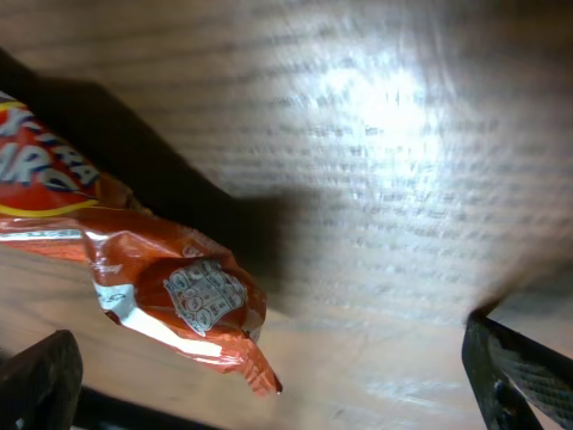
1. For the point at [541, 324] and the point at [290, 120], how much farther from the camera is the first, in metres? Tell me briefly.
Estimated 0.023 metres.
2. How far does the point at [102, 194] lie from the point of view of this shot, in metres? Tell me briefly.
It's 0.078 metres away.
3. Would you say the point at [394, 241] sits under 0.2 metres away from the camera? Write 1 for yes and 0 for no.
1
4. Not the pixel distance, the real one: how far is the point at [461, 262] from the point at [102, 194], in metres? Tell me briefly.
I'd say 0.075 metres.
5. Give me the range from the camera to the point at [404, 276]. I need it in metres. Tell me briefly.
That's 0.090 metres.
